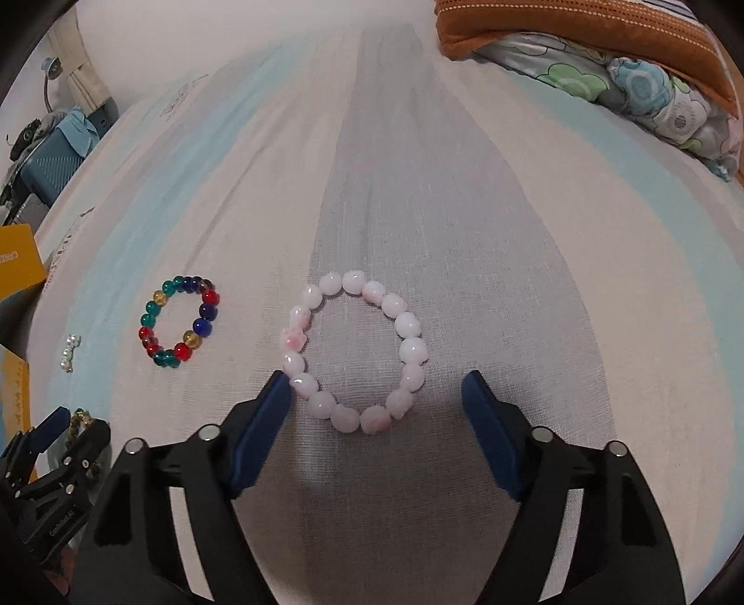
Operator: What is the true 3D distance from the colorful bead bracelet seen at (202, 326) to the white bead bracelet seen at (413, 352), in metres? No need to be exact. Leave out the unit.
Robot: 0.11
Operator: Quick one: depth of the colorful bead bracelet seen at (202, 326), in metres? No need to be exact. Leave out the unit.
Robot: 0.14
